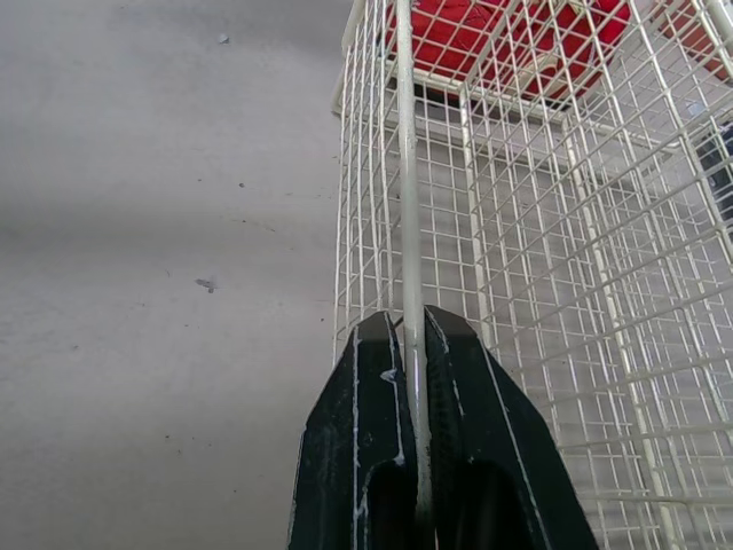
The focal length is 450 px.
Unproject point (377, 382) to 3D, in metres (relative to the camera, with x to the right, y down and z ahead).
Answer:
(0.002, 0.016, 0.068)

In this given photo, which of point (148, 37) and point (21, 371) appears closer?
point (21, 371)

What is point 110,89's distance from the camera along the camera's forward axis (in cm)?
19.9

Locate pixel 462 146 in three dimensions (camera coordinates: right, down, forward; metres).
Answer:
(0.051, -0.070, 0.236)

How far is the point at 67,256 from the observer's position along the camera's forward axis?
0.165m

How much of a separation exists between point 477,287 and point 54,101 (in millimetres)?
198

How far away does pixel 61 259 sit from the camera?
164 mm

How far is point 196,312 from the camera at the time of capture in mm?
172

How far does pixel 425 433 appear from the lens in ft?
0.240

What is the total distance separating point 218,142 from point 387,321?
15.8 centimetres

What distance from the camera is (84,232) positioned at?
17.1 cm

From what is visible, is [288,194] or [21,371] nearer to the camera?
[21,371]

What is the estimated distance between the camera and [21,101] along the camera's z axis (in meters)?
0.184

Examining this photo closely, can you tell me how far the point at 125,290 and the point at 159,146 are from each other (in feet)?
0.225

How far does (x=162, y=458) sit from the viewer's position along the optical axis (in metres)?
0.150

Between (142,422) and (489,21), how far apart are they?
0.757 feet

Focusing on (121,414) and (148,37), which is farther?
(148,37)

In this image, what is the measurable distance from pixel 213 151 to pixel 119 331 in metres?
0.089

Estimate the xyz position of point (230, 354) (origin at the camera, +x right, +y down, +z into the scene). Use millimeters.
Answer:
(-51, 29, 170)

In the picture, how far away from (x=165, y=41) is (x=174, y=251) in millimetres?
116

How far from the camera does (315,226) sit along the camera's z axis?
204mm
